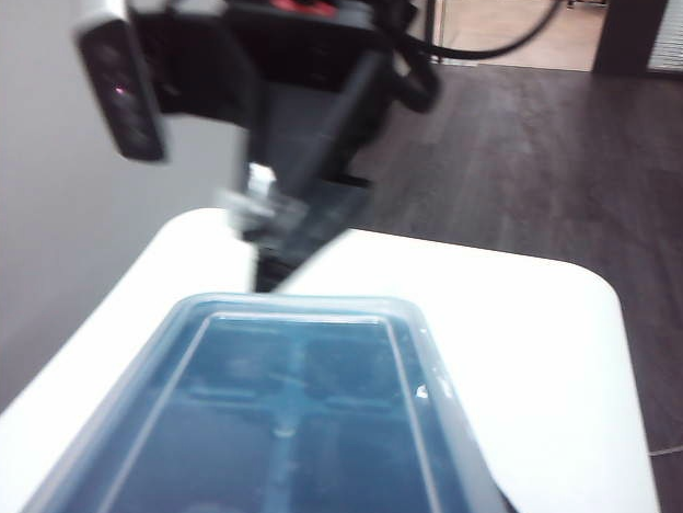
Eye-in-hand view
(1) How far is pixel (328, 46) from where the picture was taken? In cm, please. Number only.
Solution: 18
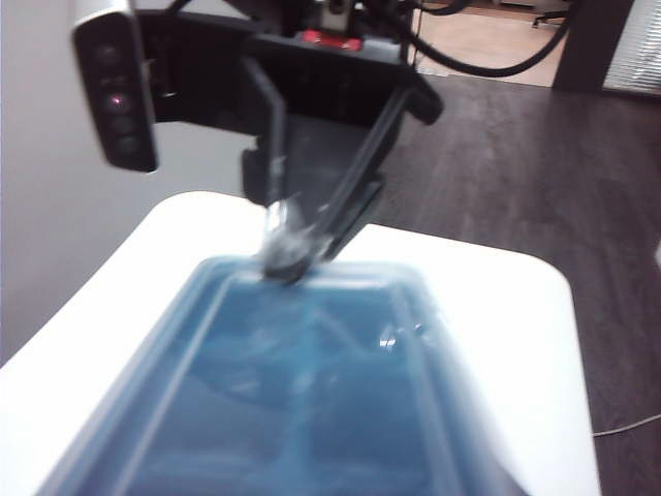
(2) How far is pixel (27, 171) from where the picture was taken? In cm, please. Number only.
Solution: 71
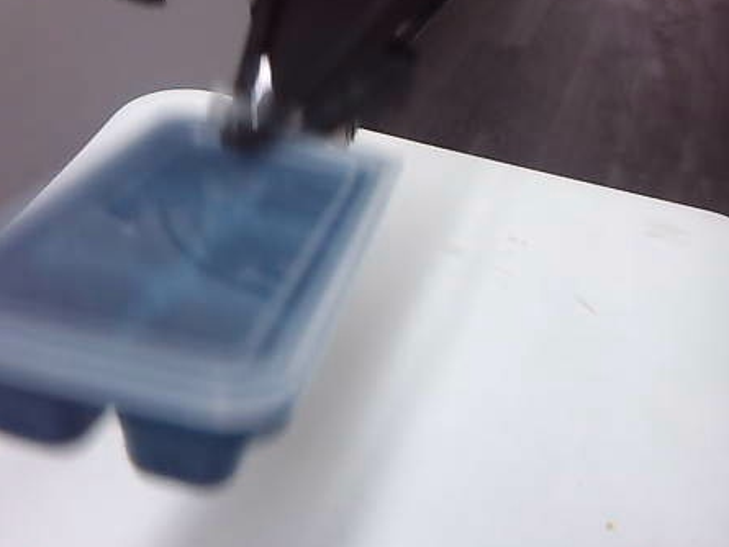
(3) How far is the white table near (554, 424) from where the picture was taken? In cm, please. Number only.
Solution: 35
